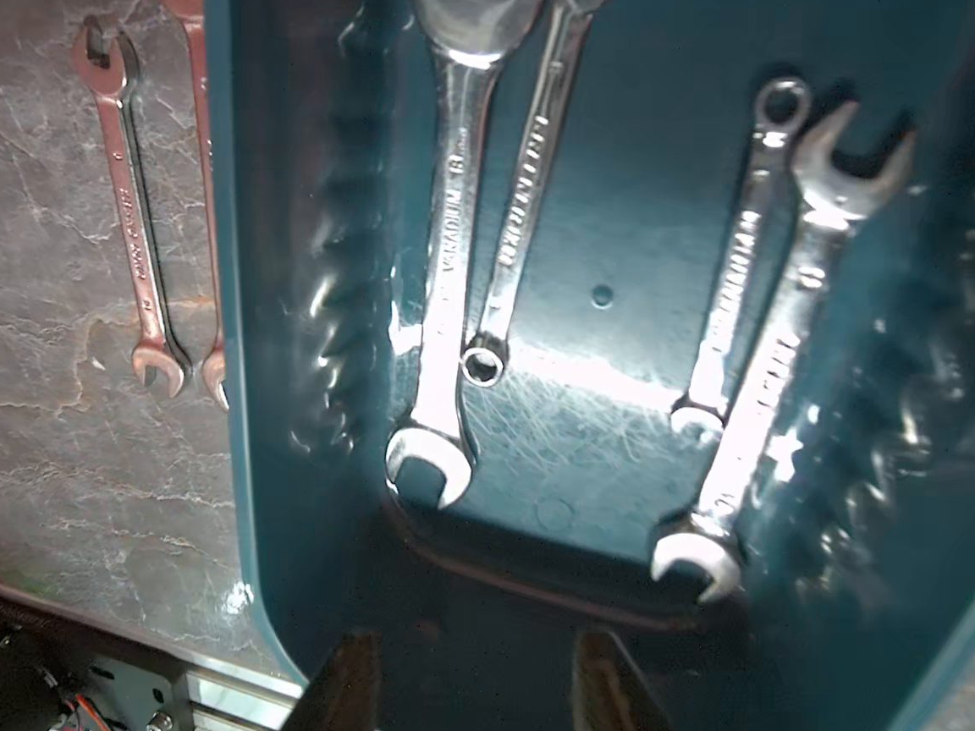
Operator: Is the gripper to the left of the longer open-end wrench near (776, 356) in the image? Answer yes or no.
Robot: yes
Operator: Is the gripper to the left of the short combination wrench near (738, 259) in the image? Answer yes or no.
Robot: yes
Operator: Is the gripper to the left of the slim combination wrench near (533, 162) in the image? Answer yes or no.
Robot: yes
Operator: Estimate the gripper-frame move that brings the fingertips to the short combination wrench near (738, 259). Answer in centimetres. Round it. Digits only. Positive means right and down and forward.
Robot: [7, -4, 9]
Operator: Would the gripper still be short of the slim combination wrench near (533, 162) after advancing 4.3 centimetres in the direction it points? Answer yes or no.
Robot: yes
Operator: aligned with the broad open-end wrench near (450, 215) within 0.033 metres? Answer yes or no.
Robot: no
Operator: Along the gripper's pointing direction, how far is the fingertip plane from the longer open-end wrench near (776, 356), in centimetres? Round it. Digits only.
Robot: 8
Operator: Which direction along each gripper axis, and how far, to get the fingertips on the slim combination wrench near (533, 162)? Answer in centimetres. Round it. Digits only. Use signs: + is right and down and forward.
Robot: [2, -6, 10]
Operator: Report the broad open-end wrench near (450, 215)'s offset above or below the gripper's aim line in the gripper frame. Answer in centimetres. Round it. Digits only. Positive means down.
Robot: -4
